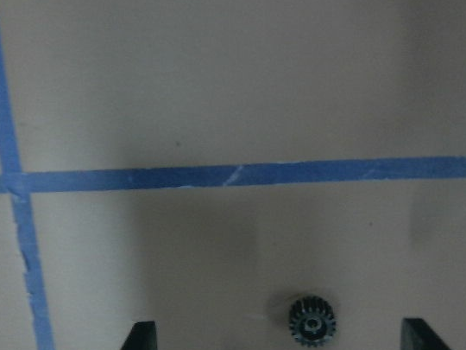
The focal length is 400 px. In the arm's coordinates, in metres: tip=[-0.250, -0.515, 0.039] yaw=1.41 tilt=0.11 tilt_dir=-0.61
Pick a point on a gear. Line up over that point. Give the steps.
Gear: pixel (312, 322)
Where the gripper would land: (274, 286)
Offset right in the picture ≈ 0.019 m
Offset up in the picture ≈ -0.016 m
Picture right, in the arm's axes = (cos(yaw), sin(yaw)) = (cos(1.41), sin(1.41)) = (0.160, 0.987)
Picture up, in the arm's axes = (-sin(yaw), cos(yaw)) = (-0.987, 0.160)
Move = offset right * picture right + offset up * picture up = 0.019 * (0.160, 0.987) + (-0.016) * (-0.987, 0.160) = (0.019, 0.016) m
Target = tip + move = (-0.250, -0.515) + (0.019, 0.016) = (-0.231, -0.499) m
Length of the move = sqrt(0.019^2 + 0.016^2) = 0.025 m
Lined up to begin with (within 0.02 m)? 0.025 >= 0.02, so no
